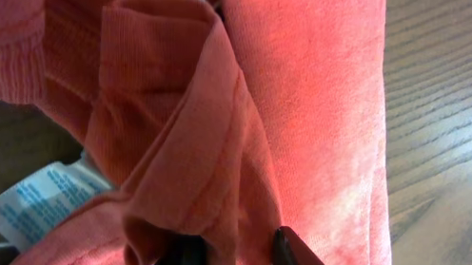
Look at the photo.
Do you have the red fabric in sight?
Yes.
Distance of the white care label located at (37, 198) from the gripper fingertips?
6.0 cm.
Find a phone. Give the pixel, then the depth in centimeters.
Not in frame.
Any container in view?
No.
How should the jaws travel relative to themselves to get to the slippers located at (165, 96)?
Not visible.
